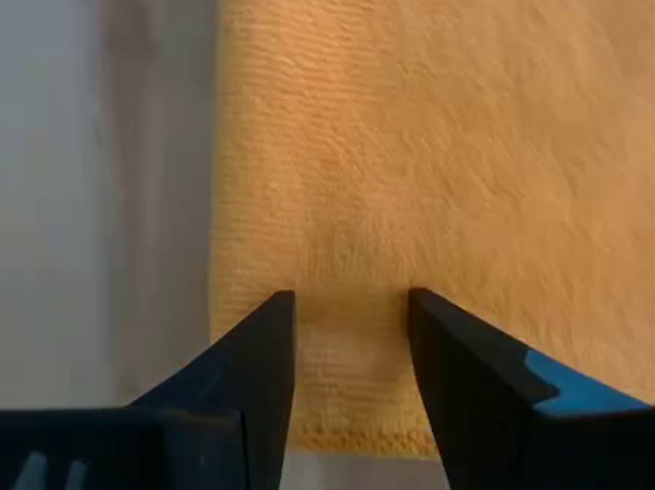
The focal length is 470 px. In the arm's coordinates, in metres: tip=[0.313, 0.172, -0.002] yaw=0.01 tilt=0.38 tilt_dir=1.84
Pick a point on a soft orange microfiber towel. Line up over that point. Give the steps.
Soft orange microfiber towel: pixel (496, 118)
Spot straight below the gripper: (352, 308)
Error right in the picture ≈ 0.035 m
Error up in the picture ≈ 0.046 m
Picture right, in the arm's axes = (cos(yaw), sin(yaw)) = (cos(0.01), sin(0.01)) = (1.000, 0.010)
Picture up, in the arm's axes = (-sin(yaw), cos(yaw)) = (-0.010, 1.000)
Move = error right · picture right + error up · picture up = 0.035 · (1.000, 0.010) + 0.046 · (-0.010, 1.000) = (0.035, 0.046) m
New position = tip + move = (0.313, 0.172) + (0.035, 0.046) = (0.348, 0.218) m
Distance to move = √(0.035² + 0.046²) = 0.058 m
Lined up to begin with (within 0.02 m)? 0.058 ≥ 0.02, so no
